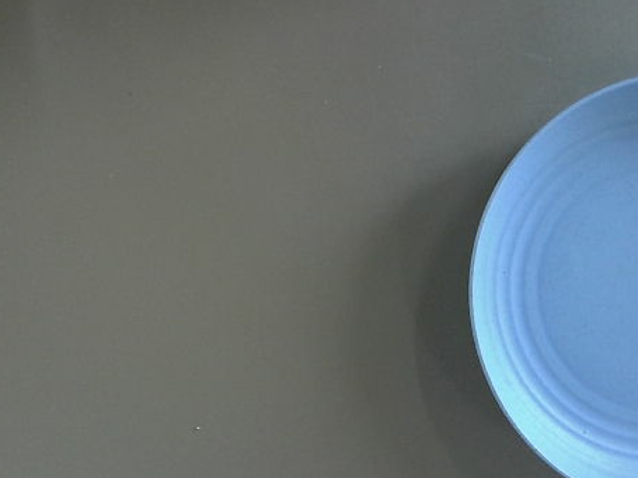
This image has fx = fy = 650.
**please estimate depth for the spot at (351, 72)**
roughly 35.7 cm

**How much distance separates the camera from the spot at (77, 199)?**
roughly 34.9 cm

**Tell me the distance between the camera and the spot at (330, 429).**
roughly 35.8 cm

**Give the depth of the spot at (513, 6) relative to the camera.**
roughly 36.2 cm

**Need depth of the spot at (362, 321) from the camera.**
roughly 35.9 cm

